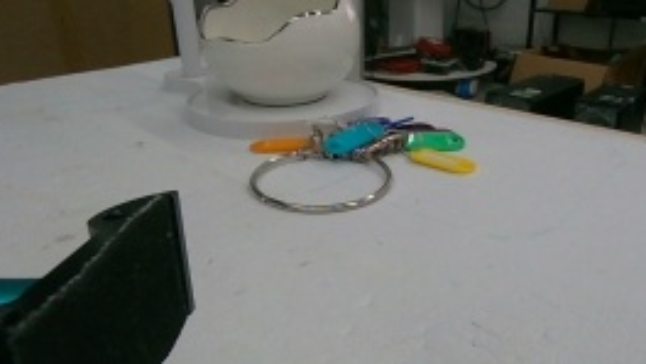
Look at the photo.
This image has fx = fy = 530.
Q1. What's the depth to the spot at (566, 348)? [centimetres] Roughly is fine.
A1. 18

Q2. What's the depth to the spot at (346, 32)? [centimetres] Roughly is fine.
A2. 43

Q3. What's the depth to the spot at (485, 203)? [centimetres] Roughly is fine.
A3. 29

